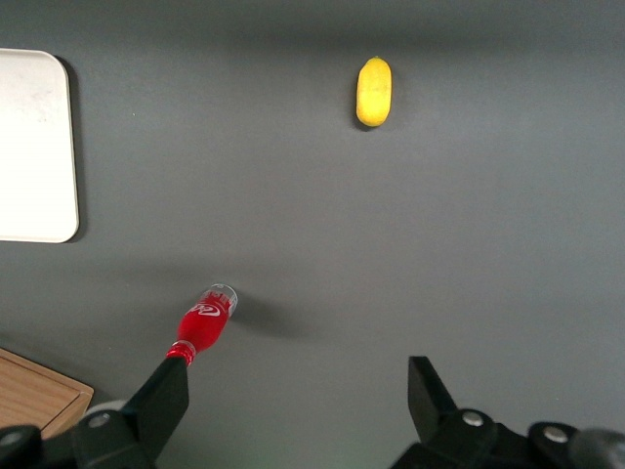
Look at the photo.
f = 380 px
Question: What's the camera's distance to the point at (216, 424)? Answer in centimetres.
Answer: Close to 63.7 centimetres.

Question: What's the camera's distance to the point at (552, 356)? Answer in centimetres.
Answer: Close to 62.2 centimetres.

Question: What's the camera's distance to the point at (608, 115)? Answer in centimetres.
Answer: Close to 54.8 centimetres.

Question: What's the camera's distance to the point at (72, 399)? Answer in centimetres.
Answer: Close to 58.1 centimetres.

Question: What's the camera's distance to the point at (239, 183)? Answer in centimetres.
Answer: Close to 55.8 centimetres.

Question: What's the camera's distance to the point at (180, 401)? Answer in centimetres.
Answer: Close to 13.7 centimetres.

